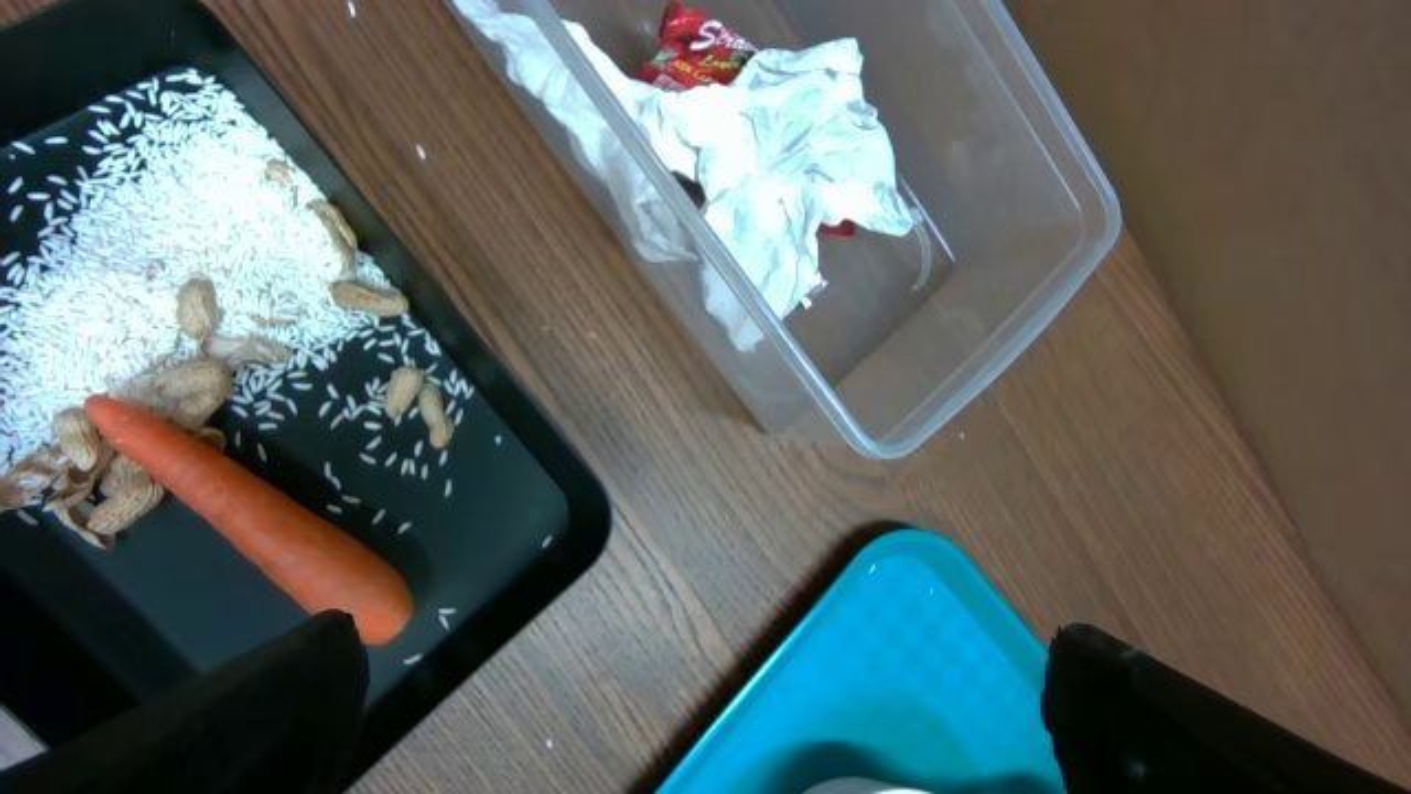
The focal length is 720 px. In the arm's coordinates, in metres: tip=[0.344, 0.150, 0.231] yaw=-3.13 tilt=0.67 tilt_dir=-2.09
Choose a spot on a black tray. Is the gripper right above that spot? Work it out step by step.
Black tray: at (128, 618)
Spot straight below the gripper: (503, 531)
Offset right in the picture ≈ -0.134 m
Offset up in the picture ≈ -0.030 m
Picture right, in the arm's axes = (cos(yaw), sin(yaw)) = (cos(-3.13), sin(-3.13)) = (-1.000, -0.012)
Picture up, in the arm's axes = (-sin(yaw), cos(yaw)) = (0.012, -1.000)
Move = offset right × picture right + offset up × picture up = -0.134 × (-1.000, -0.012) + (-0.030) × (0.012, -1.000) = (0.134, 0.032) m
Goal = tip + move = (0.344, 0.150) + (0.134, 0.032) = (0.478, 0.182) m
Length of the move = √(0.134² + 0.032²) = 0.138 m
Lined up (within 0.02 m)? 0.138 ≥ 0.02, so no
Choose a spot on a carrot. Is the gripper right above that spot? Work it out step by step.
Carrot: at (311, 559)
Spot straight below the gripper: (503, 531)
Offset right in the picture ≈ -0.072 m
Offset up in the picture ≈ -0.007 m
Picture right, in the arm's axes = (cos(yaw), sin(yaw)) = (cos(-3.13), sin(-3.13)) = (-1.000, -0.012)
Picture up, in the arm's axes = (-sin(yaw), cos(yaw)) = (0.012, -1.000)
Move = offset right × picture right + offset up × picture up = -0.072 × (-1.000, -0.012) + (-0.007) × (0.012, -1.000) = (0.072, 0.008) m
Goal = tip + move = (0.344, 0.150) + (0.072, 0.008) = (0.416, 0.158) m
Length of the move = √(0.072² + 0.008²) = 0.072 m
Lined up (within 0.02 m)? 0.072 ≥ 0.02, so no
